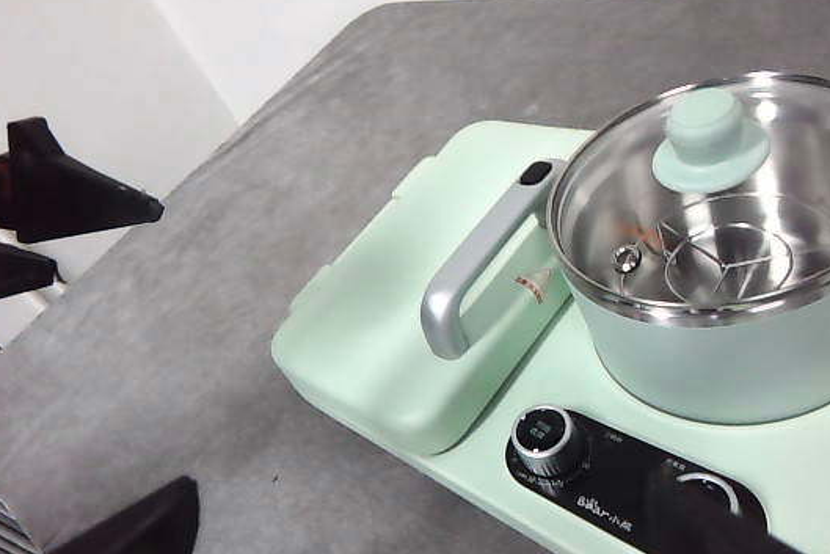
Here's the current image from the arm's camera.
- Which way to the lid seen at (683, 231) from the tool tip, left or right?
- My answer: right.
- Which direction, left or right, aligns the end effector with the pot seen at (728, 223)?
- For the pot seen at (728, 223), it's right.
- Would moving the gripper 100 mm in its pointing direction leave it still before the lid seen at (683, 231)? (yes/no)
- Yes
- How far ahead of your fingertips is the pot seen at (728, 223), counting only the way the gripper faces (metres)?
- 0.267 m forward.
